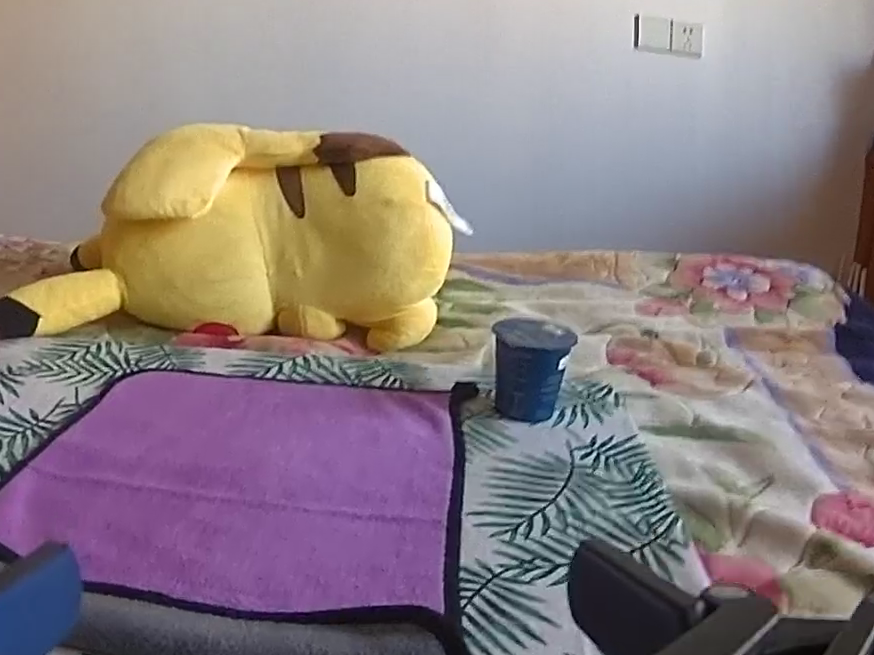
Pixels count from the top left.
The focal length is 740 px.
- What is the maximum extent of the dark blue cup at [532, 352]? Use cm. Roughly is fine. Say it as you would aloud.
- Eight centimetres.
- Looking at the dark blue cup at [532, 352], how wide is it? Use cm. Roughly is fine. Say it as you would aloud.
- Five centimetres.
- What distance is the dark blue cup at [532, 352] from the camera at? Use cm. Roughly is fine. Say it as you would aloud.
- Fifty-three centimetres.
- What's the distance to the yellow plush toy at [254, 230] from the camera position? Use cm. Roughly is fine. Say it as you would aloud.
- Seventy-five centimetres.
